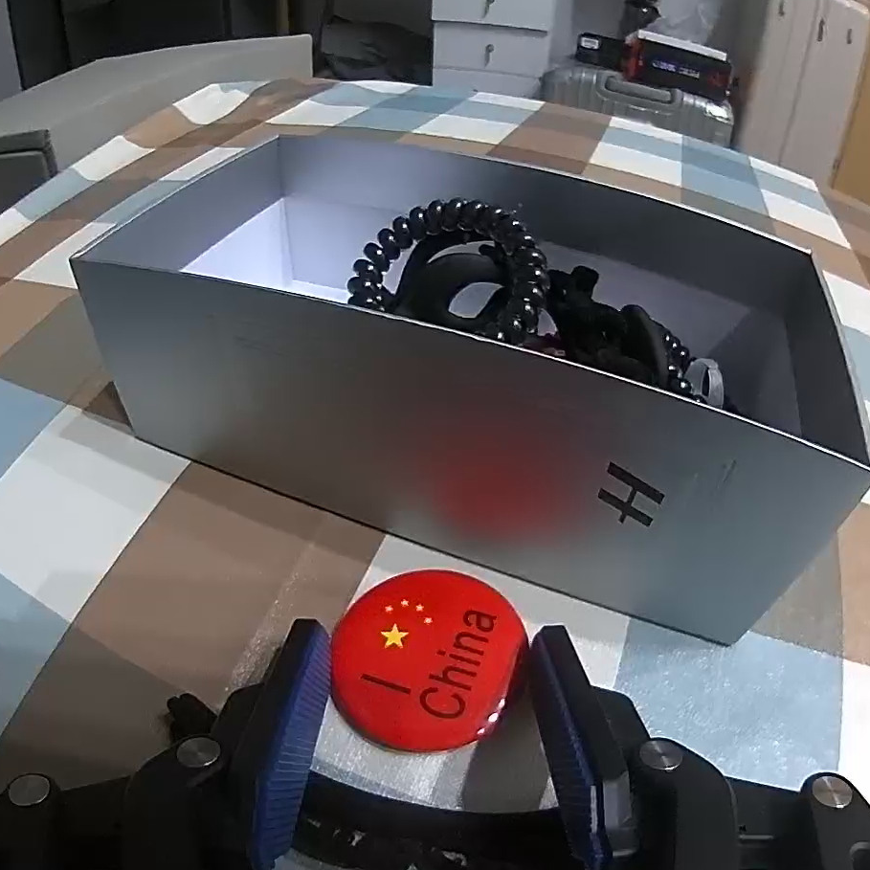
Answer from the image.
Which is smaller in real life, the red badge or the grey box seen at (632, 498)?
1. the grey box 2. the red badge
2
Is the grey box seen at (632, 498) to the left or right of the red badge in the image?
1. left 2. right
2
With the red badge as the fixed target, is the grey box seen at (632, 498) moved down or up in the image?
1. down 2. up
1
